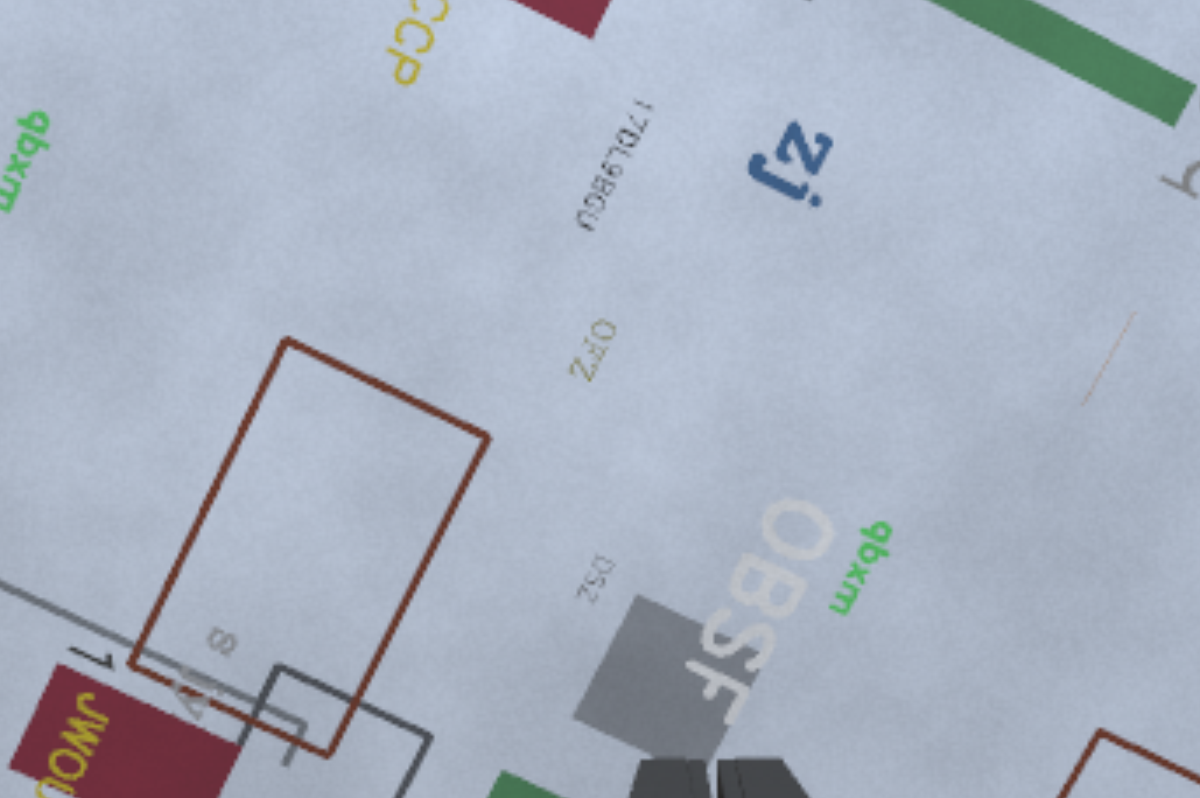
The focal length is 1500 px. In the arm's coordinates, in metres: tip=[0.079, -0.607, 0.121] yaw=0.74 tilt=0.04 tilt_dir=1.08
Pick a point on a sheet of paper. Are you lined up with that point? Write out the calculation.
Sheet of paper: at (586, 306)
Going straight down, the gripper lands at: (640, 530)
Error right in the image ≈ -0.007 m
Error up in the image ≈ 0.032 m
Image right, in the arm's axes = (cos(yaw), sin(yaw)) = (cos(0.74), sin(0.74)) = (0.738, 0.674)
Image up, in the arm's axes = (-sin(yaw), cos(yaw)) = (-0.674, 0.738)
Move = error right * image right + error up * image up = -0.007 * (0.738, 0.674) + 0.032 * (-0.674, 0.738) = (-0.027, 0.019) m
New position = tip + move = (0.079, -0.607) + (-0.027, 0.019) = (0.052, -0.588) m
Length of the move = sqrt((-0.027)^2 + 0.019^2) = 0.033 m
Lined up (within 0.02 m)? 0.033 >= 0.02, so no
